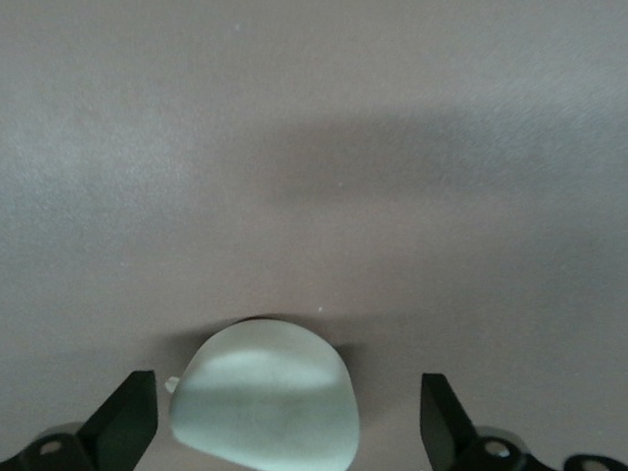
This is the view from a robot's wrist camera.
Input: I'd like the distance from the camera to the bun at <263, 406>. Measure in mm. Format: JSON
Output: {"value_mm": 150}
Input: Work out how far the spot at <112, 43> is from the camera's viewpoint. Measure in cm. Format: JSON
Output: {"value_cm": 15.5}
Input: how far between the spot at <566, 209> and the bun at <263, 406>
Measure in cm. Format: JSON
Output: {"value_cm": 13.4}
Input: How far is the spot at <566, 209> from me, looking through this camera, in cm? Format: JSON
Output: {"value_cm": 17.2}
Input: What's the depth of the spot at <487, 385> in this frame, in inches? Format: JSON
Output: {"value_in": 7.2}
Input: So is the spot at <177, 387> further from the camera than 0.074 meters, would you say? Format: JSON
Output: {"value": true}
